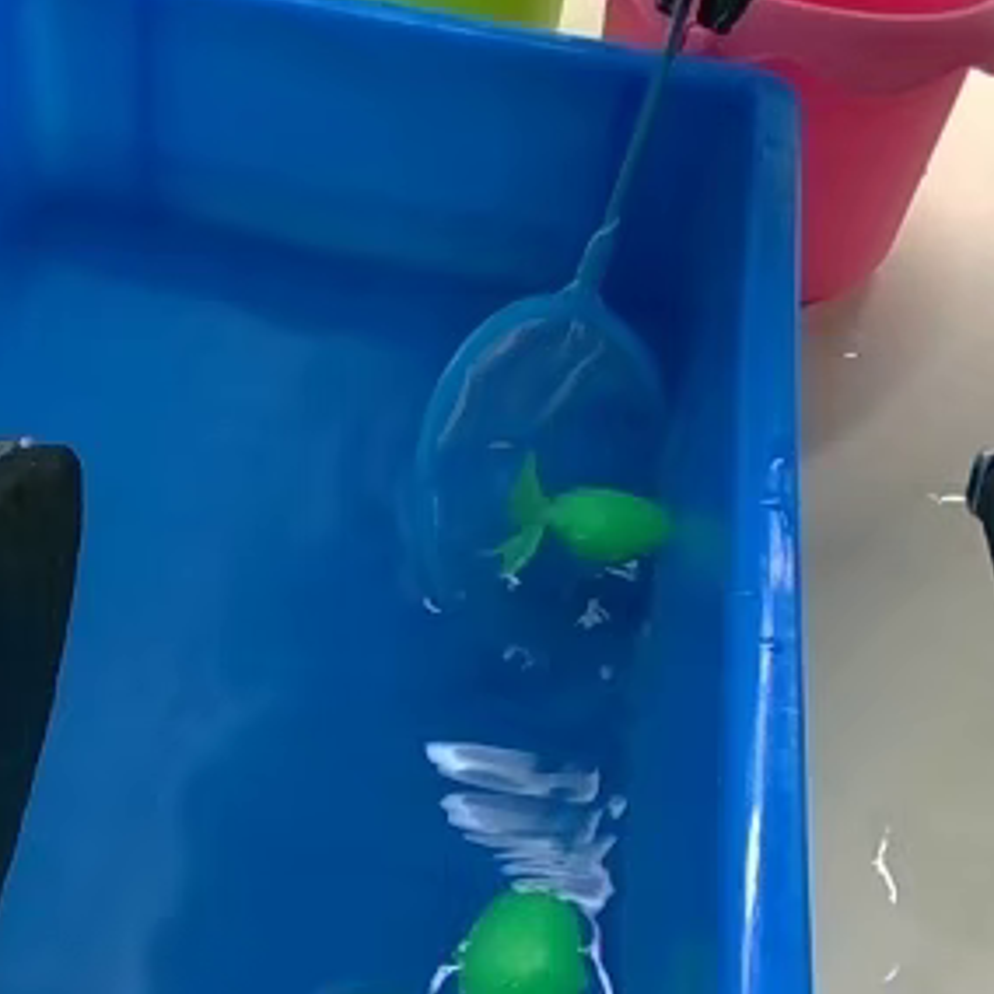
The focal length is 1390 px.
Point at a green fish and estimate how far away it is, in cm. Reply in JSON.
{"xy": [607, 526], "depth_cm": 26.0}
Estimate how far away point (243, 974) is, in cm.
19.8
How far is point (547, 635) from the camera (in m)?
0.25
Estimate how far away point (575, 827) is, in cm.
22.2
